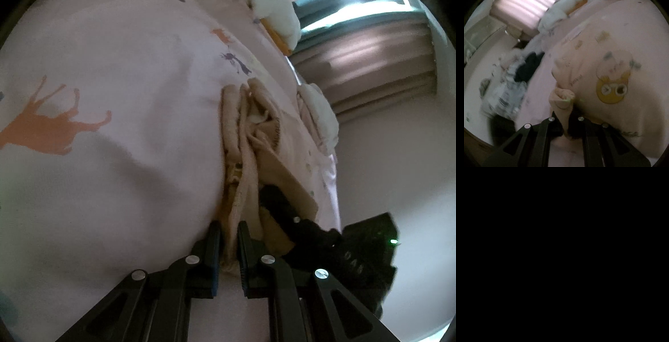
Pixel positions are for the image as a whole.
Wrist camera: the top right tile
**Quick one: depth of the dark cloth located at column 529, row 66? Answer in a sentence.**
From the lens, the dark cloth located at column 529, row 66 is about 54.7 cm away.

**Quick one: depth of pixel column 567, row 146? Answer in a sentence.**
From the lens, pixel column 567, row 146 is about 9.0 cm away.

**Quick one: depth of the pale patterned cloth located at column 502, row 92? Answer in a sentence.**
From the lens, the pale patterned cloth located at column 502, row 92 is about 57.9 cm away.

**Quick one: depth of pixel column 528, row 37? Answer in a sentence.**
From the lens, pixel column 528, row 37 is about 128.9 cm away.

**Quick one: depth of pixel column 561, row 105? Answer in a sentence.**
From the lens, pixel column 561, row 105 is about 8.9 cm away.

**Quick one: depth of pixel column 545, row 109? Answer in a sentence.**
From the lens, pixel column 545, row 109 is about 19.4 cm away.

